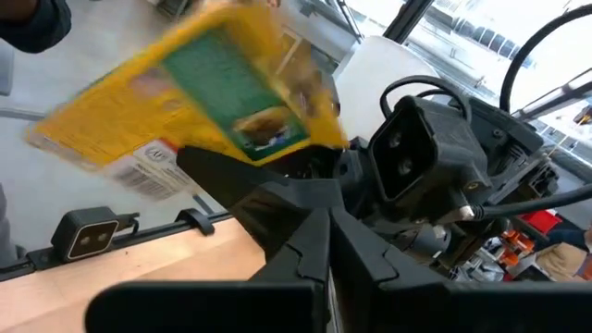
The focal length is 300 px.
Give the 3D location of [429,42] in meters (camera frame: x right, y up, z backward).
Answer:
(1.653, 1.573, -3.699)

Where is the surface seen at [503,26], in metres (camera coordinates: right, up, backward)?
(2.103, 1.445, -3.010)

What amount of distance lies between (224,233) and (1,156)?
1.75 m

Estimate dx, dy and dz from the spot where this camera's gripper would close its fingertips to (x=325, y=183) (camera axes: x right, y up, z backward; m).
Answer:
(0.004, 0.011, -0.048)

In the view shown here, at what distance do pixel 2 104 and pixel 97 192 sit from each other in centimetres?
87.8

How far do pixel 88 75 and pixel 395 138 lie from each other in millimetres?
3575

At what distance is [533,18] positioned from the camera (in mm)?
2807

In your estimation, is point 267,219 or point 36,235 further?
point 36,235

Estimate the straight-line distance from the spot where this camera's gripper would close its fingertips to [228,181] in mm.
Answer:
51

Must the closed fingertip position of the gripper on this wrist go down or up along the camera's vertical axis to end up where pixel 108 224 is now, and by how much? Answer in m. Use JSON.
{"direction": "down", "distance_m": 0.042}

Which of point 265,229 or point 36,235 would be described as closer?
point 265,229

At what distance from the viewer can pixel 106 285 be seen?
31.9 centimetres

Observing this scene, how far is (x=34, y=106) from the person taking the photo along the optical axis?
2038 mm

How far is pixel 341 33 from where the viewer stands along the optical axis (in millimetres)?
4748

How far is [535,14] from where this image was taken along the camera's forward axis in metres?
2.79

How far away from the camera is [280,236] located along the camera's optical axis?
0.15 meters

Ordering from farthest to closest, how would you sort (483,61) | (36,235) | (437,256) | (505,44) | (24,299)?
(483,61) → (505,44) → (36,235) → (24,299) → (437,256)

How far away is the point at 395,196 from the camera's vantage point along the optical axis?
0.16m

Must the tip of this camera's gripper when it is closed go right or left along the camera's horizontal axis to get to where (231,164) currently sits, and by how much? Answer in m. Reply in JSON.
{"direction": "left", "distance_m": 0.041}

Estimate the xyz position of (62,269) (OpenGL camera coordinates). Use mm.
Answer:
(-242, -104, -305)

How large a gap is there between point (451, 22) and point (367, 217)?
4.00 meters

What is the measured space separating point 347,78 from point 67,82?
117.61 inches

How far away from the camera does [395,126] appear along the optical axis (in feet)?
0.56

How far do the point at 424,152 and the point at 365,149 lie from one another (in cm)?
4.5

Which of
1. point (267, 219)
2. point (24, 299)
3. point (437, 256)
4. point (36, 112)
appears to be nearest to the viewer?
point (267, 219)

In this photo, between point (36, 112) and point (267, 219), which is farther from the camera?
point (36, 112)

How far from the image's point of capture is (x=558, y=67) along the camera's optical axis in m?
2.79
